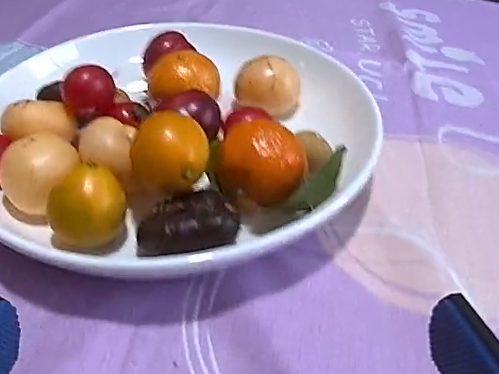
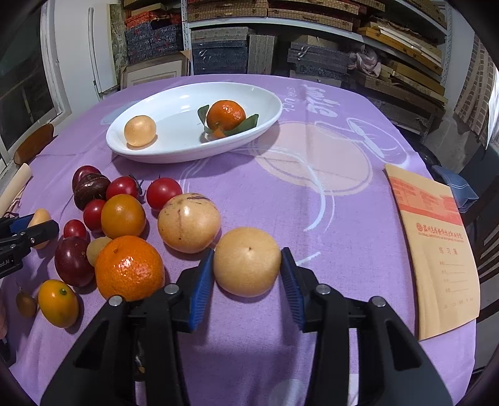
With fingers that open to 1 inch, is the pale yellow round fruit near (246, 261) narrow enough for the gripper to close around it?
No.
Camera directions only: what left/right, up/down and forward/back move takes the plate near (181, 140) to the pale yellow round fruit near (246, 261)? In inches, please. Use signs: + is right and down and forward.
3.3, 4.5, -4.8
